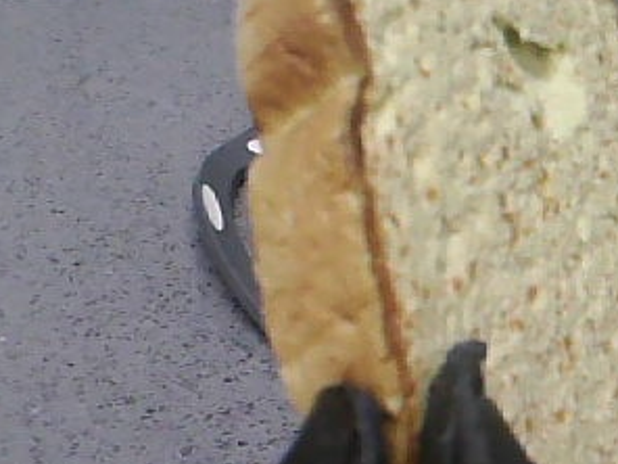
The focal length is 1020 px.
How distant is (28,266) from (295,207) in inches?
14.03

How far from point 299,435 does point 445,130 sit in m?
0.046

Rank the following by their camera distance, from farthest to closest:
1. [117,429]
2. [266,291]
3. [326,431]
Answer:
1. [117,429]
2. [266,291]
3. [326,431]

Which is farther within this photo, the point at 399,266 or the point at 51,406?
the point at 51,406

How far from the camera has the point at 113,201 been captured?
50.4cm

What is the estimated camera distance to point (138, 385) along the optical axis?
1.318 feet

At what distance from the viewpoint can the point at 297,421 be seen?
1.268 feet

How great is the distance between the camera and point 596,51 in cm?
16.1

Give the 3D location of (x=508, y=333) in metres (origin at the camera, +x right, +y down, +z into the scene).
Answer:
(0.027, 0.014, 0.135)

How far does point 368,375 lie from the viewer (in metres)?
0.120

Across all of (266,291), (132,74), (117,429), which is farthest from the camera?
(132,74)

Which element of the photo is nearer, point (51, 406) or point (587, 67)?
point (587, 67)

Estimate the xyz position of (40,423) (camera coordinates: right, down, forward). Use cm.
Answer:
(-9.6, 6.9, 38.5)

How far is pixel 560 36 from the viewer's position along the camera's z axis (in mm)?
155

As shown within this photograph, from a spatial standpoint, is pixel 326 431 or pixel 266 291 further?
pixel 266 291

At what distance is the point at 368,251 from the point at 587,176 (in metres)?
0.050

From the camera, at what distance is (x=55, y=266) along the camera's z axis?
462mm

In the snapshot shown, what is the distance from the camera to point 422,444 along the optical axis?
11.5 centimetres

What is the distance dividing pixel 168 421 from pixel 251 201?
0.885 feet

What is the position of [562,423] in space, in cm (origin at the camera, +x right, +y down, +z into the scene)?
(3.5, 2.7, 14.1)

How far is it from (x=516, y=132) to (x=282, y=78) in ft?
0.117

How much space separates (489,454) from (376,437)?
0.049 ft

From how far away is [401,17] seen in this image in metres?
0.131
